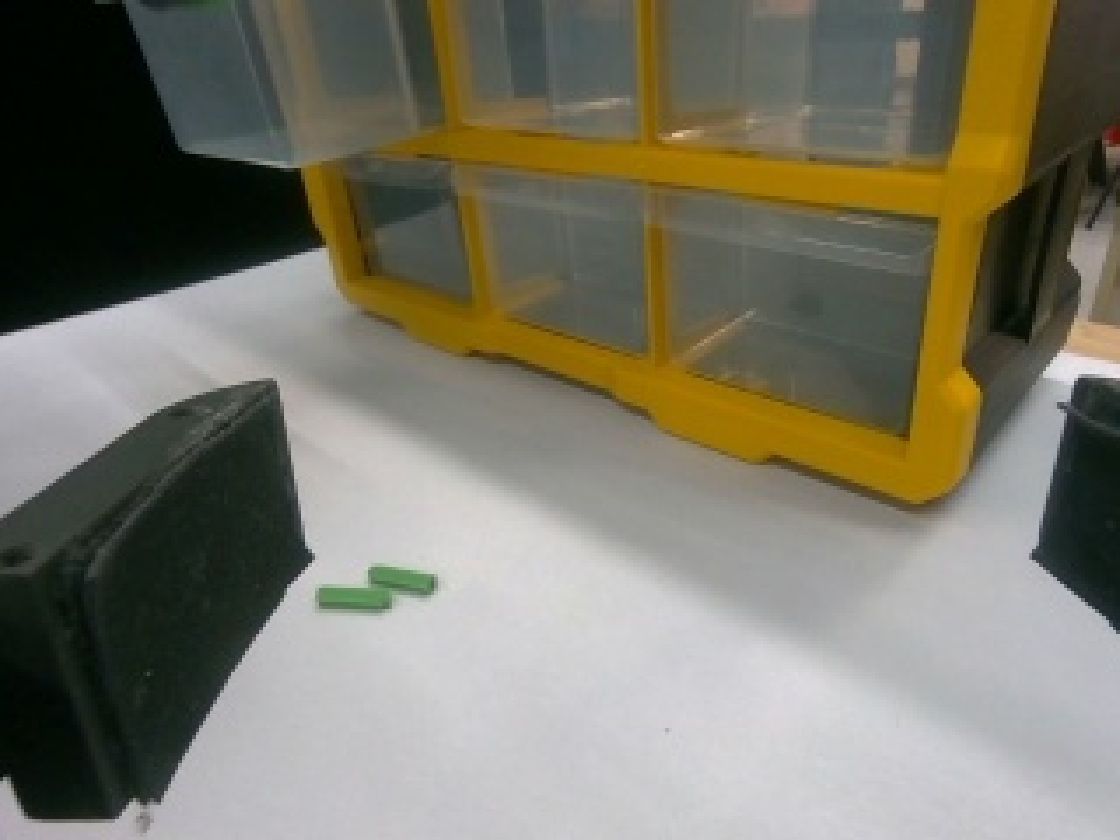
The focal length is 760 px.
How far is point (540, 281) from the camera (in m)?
0.382
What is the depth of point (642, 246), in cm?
32.7
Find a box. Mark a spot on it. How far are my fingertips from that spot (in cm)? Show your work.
Where the fingertips would meet: pixel (675, 463), depth: about 11.2 cm
Box: pixel (299, 82), depth: about 31.4 cm
Forward = object depth - fingertip depth = 31.4 - 11.2 = 20.2 cm
Right of the fingertips: about -14.0 cm
Down from the fingertips: about -14.6 cm
Distance = sqrt(forward^2 + right^2 + down^2) = sqrt(20.2^2 + (-14.0)^2 + (-14.6)^2) = 28.6 cm
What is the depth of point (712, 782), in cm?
19.0
